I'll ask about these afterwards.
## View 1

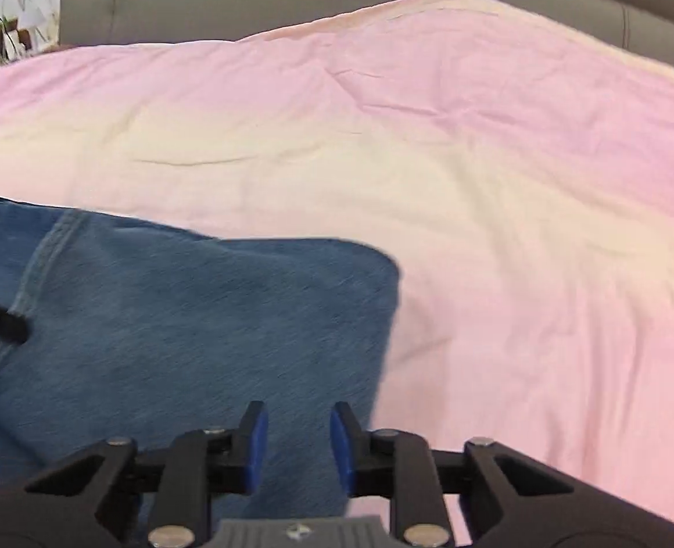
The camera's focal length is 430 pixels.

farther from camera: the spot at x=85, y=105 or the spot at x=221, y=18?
The spot at x=221, y=18.
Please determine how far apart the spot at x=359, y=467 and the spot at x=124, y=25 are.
About 123.1 cm.
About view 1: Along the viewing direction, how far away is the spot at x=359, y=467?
About 8.9 cm.
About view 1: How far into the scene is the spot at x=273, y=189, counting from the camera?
About 39.4 cm.
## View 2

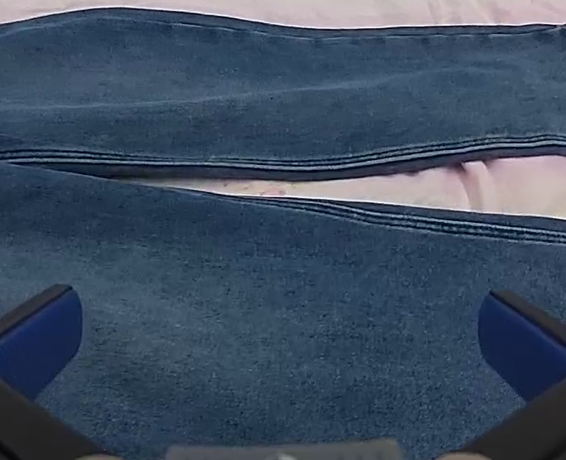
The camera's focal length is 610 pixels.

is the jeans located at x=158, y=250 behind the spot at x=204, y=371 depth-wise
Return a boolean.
True
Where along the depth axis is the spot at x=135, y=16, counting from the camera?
About 56.7 cm.
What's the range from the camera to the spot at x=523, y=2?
About 61.3 cm.
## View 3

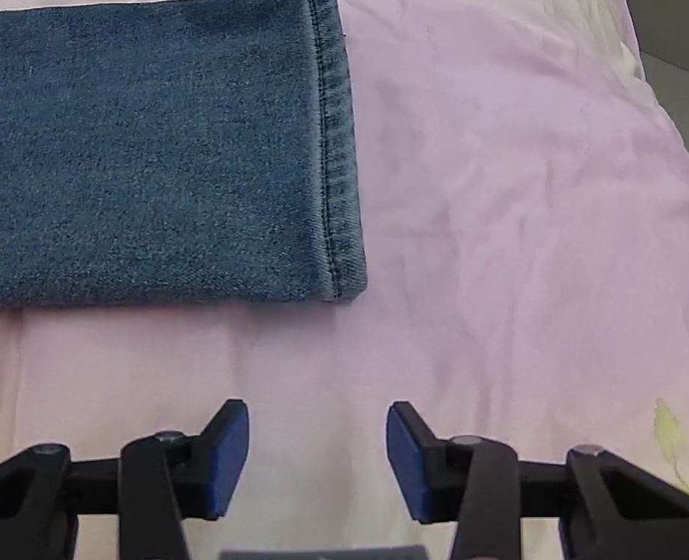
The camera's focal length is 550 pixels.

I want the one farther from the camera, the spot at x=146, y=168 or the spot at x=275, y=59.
The spot at x=275, y=59.
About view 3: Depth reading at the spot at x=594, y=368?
About 22.6 cm.
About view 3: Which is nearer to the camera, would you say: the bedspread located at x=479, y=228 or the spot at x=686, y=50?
The bedspread located at x=479, y=228.
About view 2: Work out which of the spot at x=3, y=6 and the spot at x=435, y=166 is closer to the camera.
The spot at x=435, y=166.
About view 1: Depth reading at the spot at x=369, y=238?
About 34.9 cm.
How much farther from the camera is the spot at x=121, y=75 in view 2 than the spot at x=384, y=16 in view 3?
21.0 cm.
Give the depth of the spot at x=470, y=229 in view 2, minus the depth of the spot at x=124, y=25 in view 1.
-50.9 cm.
